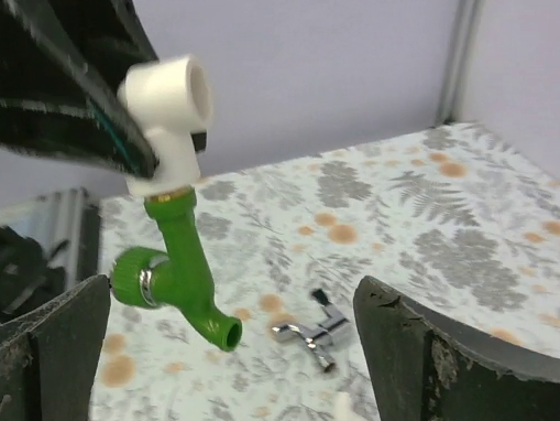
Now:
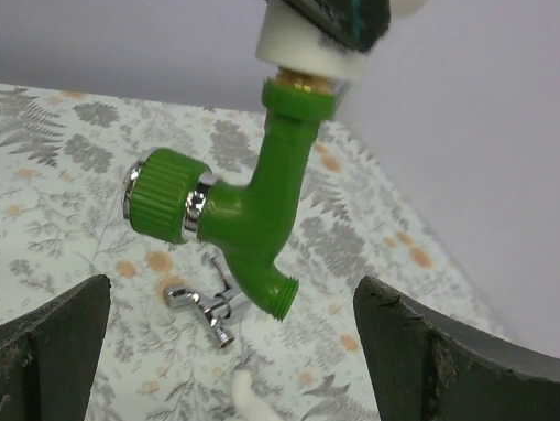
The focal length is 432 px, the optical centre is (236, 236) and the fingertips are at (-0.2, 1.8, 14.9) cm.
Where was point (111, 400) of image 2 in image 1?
out of view
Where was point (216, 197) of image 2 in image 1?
[158, 273]
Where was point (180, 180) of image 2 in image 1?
[136, 265]
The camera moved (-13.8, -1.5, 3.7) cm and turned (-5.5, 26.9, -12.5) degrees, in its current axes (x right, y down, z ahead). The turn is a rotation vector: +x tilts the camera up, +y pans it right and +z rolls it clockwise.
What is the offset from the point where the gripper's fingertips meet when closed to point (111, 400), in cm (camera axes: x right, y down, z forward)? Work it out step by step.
Match in image 1: out of view, so can't triangulate
Estimated depth ≈ 36.1 cm
Right of the camera = (x - centre x) · depth / focal length = (111 - 236) · 36.1 / 432 = -10.4 cm
Down from the camera = (y - centre y) · depth / focal length = (400 - 236) · 36.1 / 432 = 13.7 cm
Offset = (right, down, depth) - fingertips = (-10.4, 13.7, 36.1) - (-0.2, 1.8, 14.9) = (-10.2, 11.9, 21.2) cm
Between the fingers? no
